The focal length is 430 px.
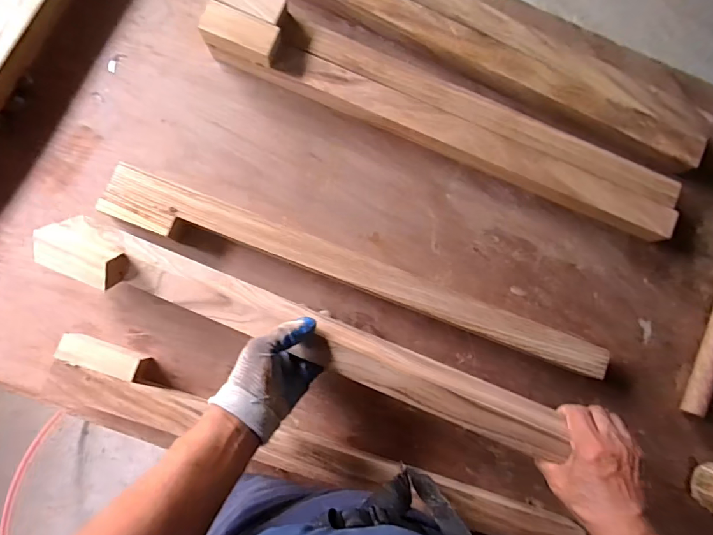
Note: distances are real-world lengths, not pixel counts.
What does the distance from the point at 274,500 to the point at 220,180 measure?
0.43m

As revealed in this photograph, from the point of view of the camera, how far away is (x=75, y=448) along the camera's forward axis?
4.356ft

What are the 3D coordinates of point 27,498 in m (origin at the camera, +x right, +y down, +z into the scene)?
(-0.969, 0.680, 1.228)

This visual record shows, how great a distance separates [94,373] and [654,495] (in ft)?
2.73

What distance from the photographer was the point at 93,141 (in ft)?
2.04

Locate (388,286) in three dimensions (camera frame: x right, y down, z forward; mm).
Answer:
(44, 26, 592)

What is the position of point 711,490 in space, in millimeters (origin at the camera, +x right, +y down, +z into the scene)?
(513, 323, 628)

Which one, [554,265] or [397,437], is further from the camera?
[554,265]

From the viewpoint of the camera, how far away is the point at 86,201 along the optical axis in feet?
2.00

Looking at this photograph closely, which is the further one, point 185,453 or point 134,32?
point 134,32

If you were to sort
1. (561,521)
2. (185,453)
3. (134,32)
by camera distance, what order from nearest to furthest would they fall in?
(185,453) → (561,521) → (134,32)

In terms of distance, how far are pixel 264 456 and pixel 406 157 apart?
0.47m

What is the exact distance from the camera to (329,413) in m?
0.61

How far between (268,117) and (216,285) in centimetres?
28.3

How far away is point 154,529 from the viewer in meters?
0.34

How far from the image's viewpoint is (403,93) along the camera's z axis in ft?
2.04

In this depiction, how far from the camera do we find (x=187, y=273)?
0.53 meters

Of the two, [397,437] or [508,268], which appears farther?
[508,268]

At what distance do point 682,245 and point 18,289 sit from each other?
1036mm

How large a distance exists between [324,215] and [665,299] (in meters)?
0.55

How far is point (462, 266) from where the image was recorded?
2.160 ft

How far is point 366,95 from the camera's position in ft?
2.03

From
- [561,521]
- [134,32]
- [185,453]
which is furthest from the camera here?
[134,32]
